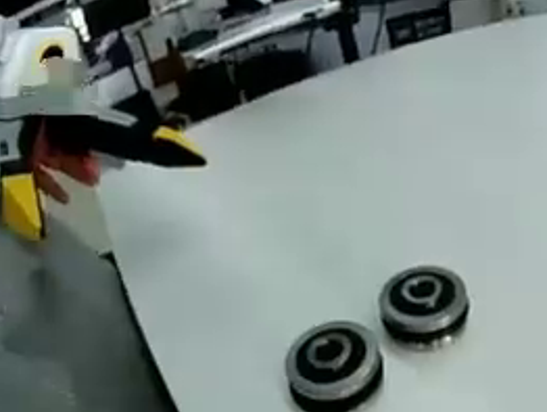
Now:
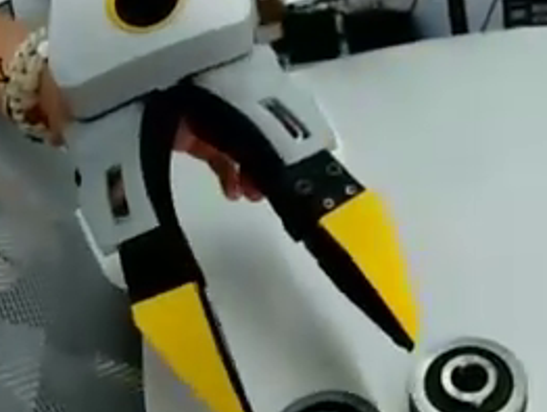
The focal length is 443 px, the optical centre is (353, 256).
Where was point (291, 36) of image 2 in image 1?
[185, 94]
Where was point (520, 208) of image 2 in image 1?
[432, 184]
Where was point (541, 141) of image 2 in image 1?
[439, 133]
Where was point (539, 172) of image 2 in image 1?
[442, 156]
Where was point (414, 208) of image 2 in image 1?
[347, 201]
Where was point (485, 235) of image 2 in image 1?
[408, 208]
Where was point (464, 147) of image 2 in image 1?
[376, 150]
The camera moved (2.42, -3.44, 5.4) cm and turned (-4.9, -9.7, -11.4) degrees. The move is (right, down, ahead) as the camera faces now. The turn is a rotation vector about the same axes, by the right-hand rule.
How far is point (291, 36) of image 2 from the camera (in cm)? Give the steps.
In image 1: (185, 94)
Lens distortion: too large to triangulate
Depth by eye ≈ 346.7 cm
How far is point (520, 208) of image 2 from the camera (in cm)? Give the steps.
In image 1: (432, 184)
Lens distortion: too large to triangulate
Depth by eye ≈ 25.2 cm
